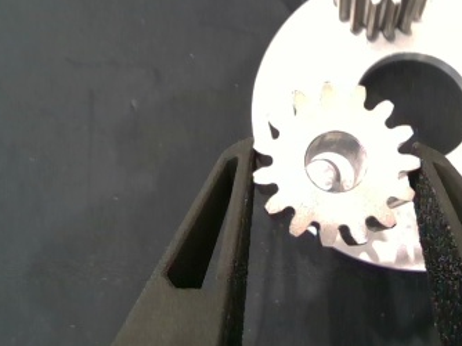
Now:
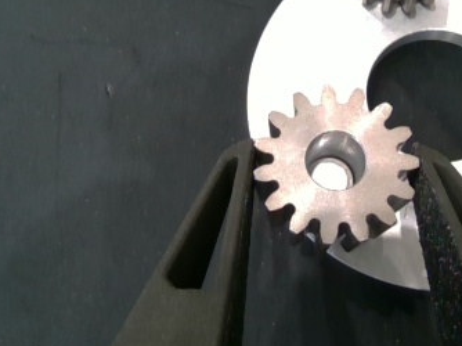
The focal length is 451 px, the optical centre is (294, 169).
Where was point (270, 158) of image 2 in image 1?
[269, 160]
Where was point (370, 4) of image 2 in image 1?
[356, 30]
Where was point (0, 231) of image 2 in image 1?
[41, 226]
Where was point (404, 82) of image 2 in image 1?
[386, 95]
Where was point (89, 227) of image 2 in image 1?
[117, 221]
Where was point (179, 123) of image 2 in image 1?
[194, 132]
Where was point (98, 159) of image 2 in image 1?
[125, 164]
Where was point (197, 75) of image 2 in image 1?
[209, 91]
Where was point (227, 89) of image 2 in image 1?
[235, 103]
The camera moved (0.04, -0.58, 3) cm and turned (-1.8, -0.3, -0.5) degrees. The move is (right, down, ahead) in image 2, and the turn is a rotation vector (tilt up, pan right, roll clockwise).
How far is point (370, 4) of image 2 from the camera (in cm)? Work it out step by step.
In image 1: (356, 30)
Lens distortion: small
Corrected for the turn = (356, 30) rotated by (1.8, 0.3, 0.5) degrees = (360, 15)
Parallax in y = 15 − 4 = 11 px
Pixels from centre = 15 − 169 = -154 px
Depth = (focal length × move down − pixels from centre × move ahead) ÷ parallax = (451 × (-0.58) − (-154) × 3) ÷ 11 = (-261.58 − (-462)) ÷ 11 = 200.42 ÷ 11 = 18.2 cm
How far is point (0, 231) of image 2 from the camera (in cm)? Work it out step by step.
In image 1: (41, 226)
Lens distortion: small
Corrected for the turn = (41, 226) rotated by (1.8, 0.3, 0.5) degrees = (45, 209)
Parallax in x = 45 − 0 = 45 px
Pixels from centre = 45 − 294 = -249 px
Depth = (focal length × move right − pixels from centre × move ahead) ÷ parallax = (451 × 0.04 − (-249) × 3) ÷ 45 = (18.04 − (-747)) ÷ 45 = 765.04 ÷ 45 = 17.0 cm
